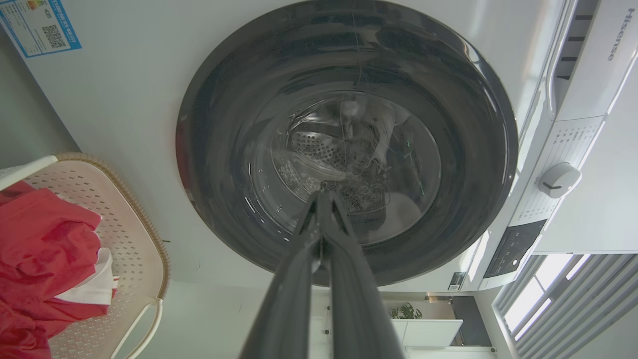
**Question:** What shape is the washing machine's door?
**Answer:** Round

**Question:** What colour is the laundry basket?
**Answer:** The laundry basket is pale beige.

**Question:** Can you tell how far the white control knob at pixel <558, 180> is from the camera (cm)?
**Answer:** The camera is 35.3 centimeters from the white control knob at pixel <558, 180>.

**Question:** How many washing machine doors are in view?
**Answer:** Just one

**Question:** Is the surface at <456, 245> more than 20 centimeters from where the picture was taken? (Y/N)
**Answer:** Y

**Question:** I want to know how far the surface at <312, 133> is from the camera. Report lengths in cm.
**Answer:** 38.3 centimeters.

